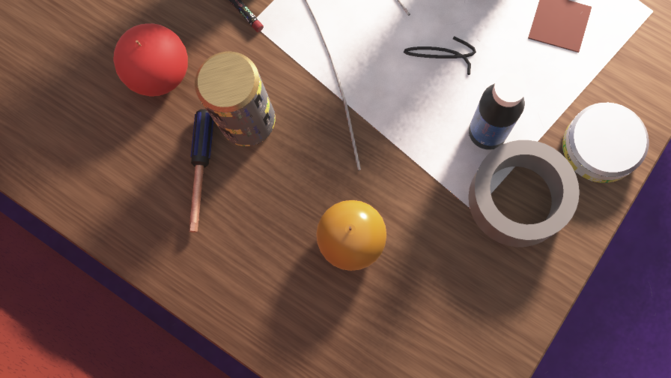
**Give the depth of the screwdriver near [200, 160] relative to the camera. Roughly is fine. Tell me briefly.**
About 30 inches from the camera.

**whether the tile near [560, 23] is farther from the viewer than the bottle near [498, 112]**
yep

**From the viewpoint of this shot, is the point at [599, 128] under 50 inches away?**
yep

**So how far away from us is the can near [605, 142] in this picture? Roughly is fine. Tell me briefly.**
I'd estimate 29 inches.

**Need depth of the point at [200, 170] from the camera. Roughly is fine. Tell me briefly.**
Maybe 30 inches.

**how far between the can near [605, 142] and the screwdriver near [200, 160]
Roughly is fine. Tell me briefly.**
Looks like 18 inches.

**Give the depth of the point at [454, 0] relative to the camera. Roughly is fine. Tell me briefly.**
Estimated at 32 inches.

